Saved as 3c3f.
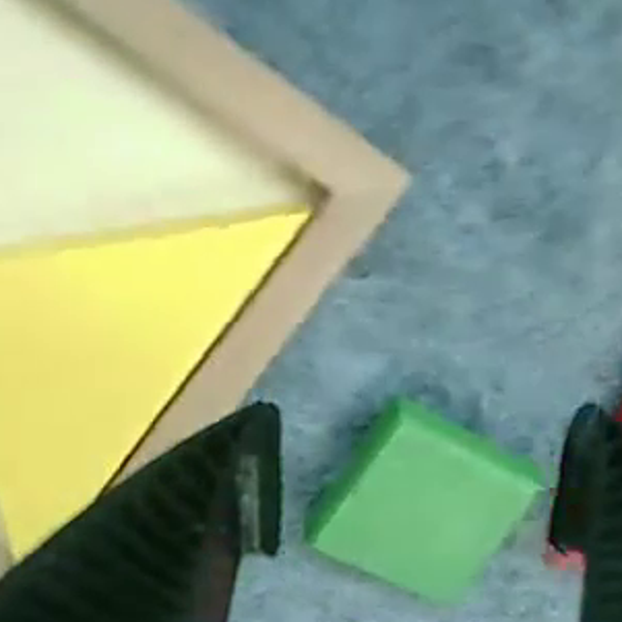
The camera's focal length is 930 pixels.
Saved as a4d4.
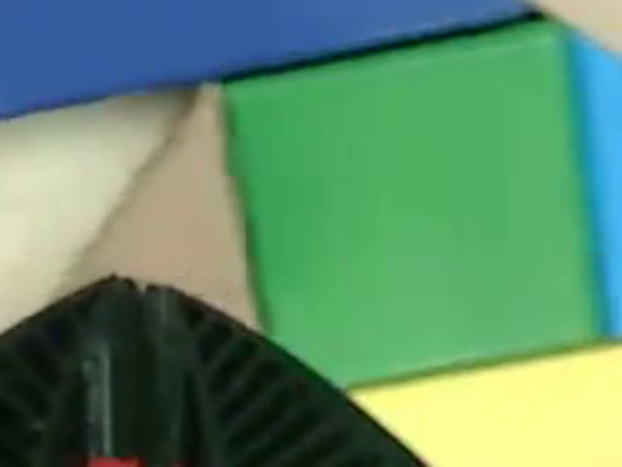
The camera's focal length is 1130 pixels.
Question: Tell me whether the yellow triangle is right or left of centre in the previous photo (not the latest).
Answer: Left.

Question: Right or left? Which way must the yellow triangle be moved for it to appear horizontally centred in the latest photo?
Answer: Left.

